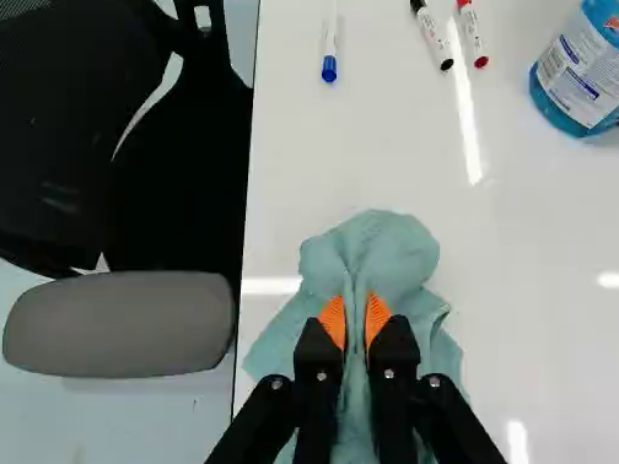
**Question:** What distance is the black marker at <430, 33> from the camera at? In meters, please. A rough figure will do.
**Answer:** Looks like 0.37 metres.

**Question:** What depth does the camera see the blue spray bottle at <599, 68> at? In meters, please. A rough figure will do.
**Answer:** 0.25 metres from the camera.

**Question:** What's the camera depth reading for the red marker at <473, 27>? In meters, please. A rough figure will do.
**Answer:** It's roughly 0.36 metres from the lens.

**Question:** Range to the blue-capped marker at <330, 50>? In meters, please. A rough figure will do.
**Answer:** 0.39 metres or so.

